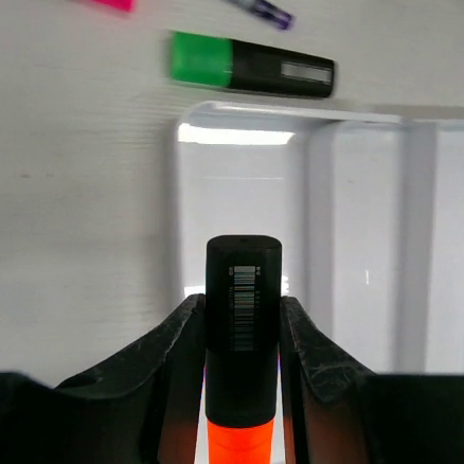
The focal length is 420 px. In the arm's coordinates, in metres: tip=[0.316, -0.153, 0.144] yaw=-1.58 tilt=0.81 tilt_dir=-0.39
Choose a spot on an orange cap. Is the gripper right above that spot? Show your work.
Orange cap: at (241, 451)
Where the gripper would land: (244, 305)
Error right in the image ≈ -0.002 m
Error up in the image ≈ -0.056 m
Image right, in the arm's axes = (cos(yaw), sin(yaw)) = (cos(-1.58), sin(-1.58)) = (-0.009, -1.000)
Image up, in the arm's axes = (-sin(yaw), cos(yaw)) = (1.000, -0.009)
Move = error right × image right + error up × image up = -0.002 × (-0.009, -1.000) + (-0.056) × (1.000, -0.009) = (-0.056, 0.003) m
Goal = tip + move = (0.316, -0.153) + (-0.056, 0.003) = (0.260, -0.150) m
Distance to move = √((-0.056)² + 0.003²) = 0.056 m
Lined up (within 0.02 m)? 0.056 ≥ 0.02, so no
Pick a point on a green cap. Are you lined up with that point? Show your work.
Green cap: at (201, 59)
Where the gripper would land: (244, 305)
Error right in the image ≈ 0.011 m (as if seen from straight overhead; perspective puts the point's pixel left of the landing spot)
Error up in the image ≈ 0.115 m
Image right, in the arm's axes = (cos(yaw), sin(yaw)) = (cos(-1.58), sin(-1.58)) = (-0.009, -1.000)
Image up, in the arm's axes = (-sin(yaw), cos(yaw)) = (1.000, -0.009)
Move = error right × image right + error up × image up = 0.011 × (-0.009, -1.000) + 0.115 × (1.000, -0.009) = (0.115, -0.012) m
Goal = tip + move = (0.316, -0.153) + (0.115, -0.012) = (0.431, -0.165) m
Distance to move = √(0.115² + (-0.012)²) = 0.116 m
Lined up (within 0.02 m)? 0.116 ≥ 0.02, so no
